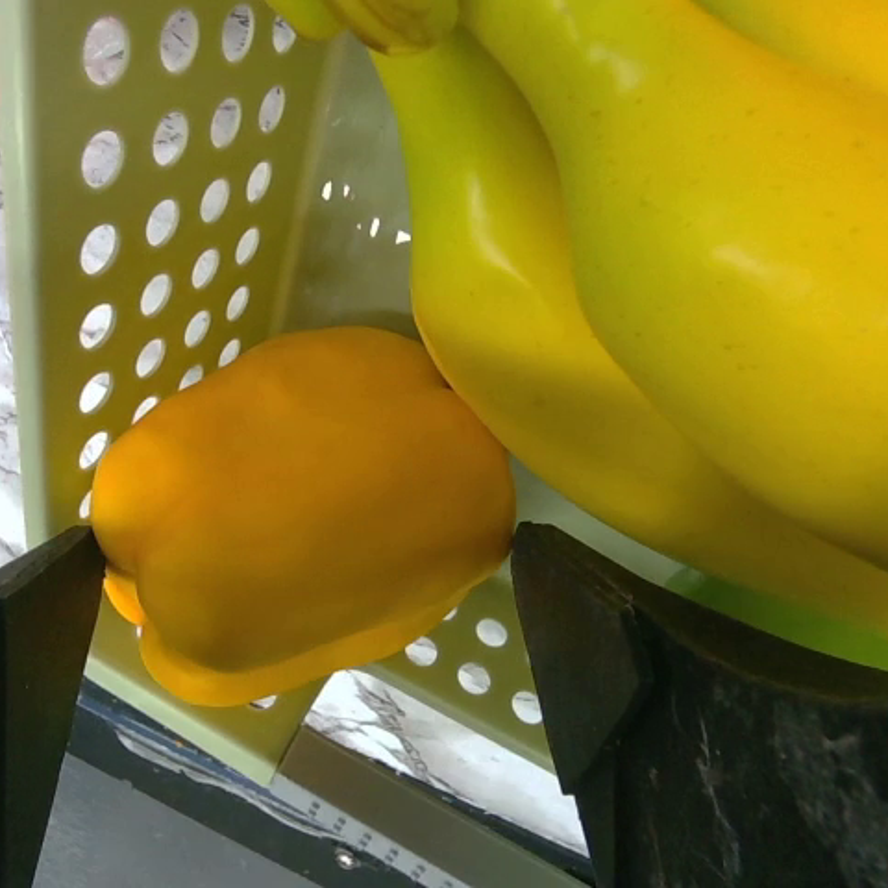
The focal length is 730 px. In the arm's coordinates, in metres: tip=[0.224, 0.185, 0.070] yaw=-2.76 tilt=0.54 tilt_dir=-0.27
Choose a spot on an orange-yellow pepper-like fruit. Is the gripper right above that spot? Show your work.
Orange-yellow pepper-like fruit: at (304, 509)
Spot straight below the gripper: (308, 536)
Gap right in the picture ≈ 0.008 m
Gap up in the picture ≈ 0.020 m
Picture right, in the arm's axes = (cos(yaw), sin(yaw)) = (cos(-2.76), sin(-2.76)) = (-0.928, -0.372)
Picture up, in the arm's axes = (-sin(yaw), cos(yaw)) = (0.372, -0.928)
Move = gap right · picture right + gap up · picture up = 0.008 · (-0.928, -0.372) + 0.020 · (0.372, -0.928) = (0.000, -0.022) m
Target = tip + move = (0.224, 0.185) + (0.000, -0.022) = (0.224, 0.163) m
Distance to move = √(0.000² + (-0.022)²) = 0.022 m
Lined up (within 0.02 m)? 0.022 ≥ 0.02, so no
